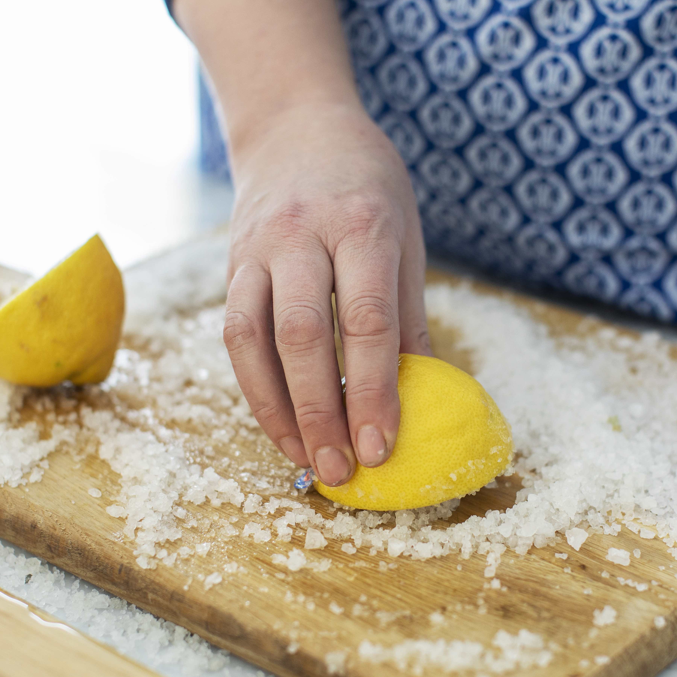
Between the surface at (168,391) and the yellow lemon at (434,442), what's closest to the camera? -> the yellow lemon at (434,442)
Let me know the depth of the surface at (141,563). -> 19.1 inches
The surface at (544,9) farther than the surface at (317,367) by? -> 5.8 inches
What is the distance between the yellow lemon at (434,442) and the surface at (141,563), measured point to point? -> 4.5 inches
